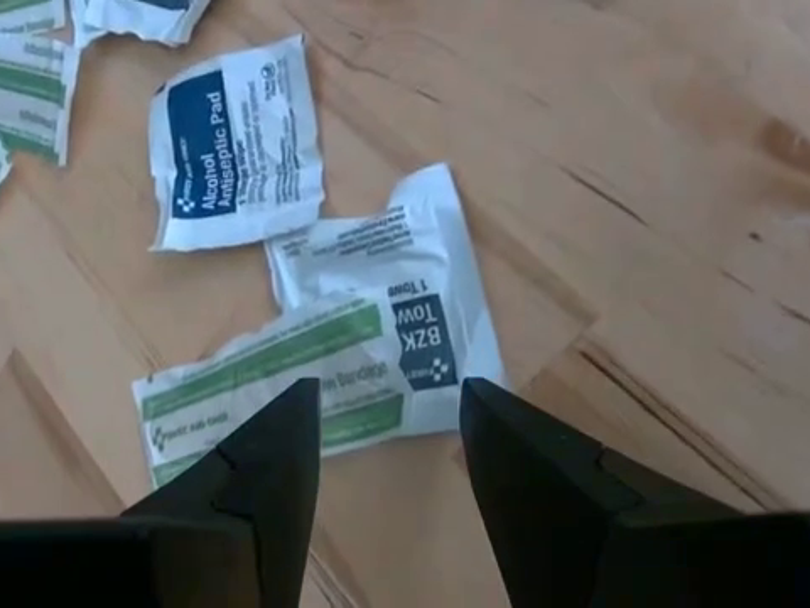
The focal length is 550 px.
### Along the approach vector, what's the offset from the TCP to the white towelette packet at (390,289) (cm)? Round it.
2 cm

